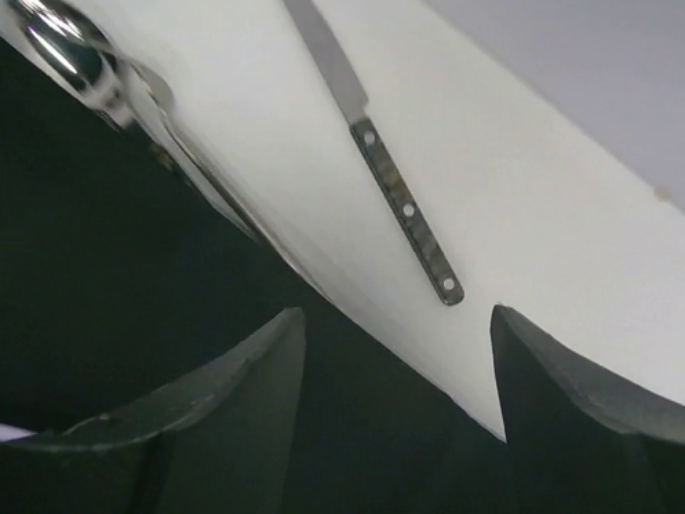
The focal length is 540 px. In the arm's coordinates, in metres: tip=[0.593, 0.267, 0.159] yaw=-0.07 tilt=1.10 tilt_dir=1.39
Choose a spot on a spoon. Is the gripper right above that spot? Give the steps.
Spoon: at (91, 69)
Going straight down, the gripper lands at: (347, 343)
Error right in the image ≈ -0.136 m
Error up in the image ≈ 0.138 m
Image right, in the arm's axes = (cos(yaw), sin(yaw)) = (cos(-0.07), sin(-0.07)) = (0.998, -0.070)
Image up, in the arm's axes = (-sin(yaw), cos(yaw)) = (0.070, 0.998)
Move = error right × image right + error up × image up = -0.136 × (0.998, -0.070) + 0.138 × (0.070, 0.998) = (-0.126, 0.147) m
Target = tip + move = (0.593, 0.267) + (-0.126, 0.147) = (0.467, 0.414) m
Length of the move = √((-0.126)² + 0.147²) = 0.194 m
Lined up (within 0.02 m)? 0.194 ≥ 0.02, so no
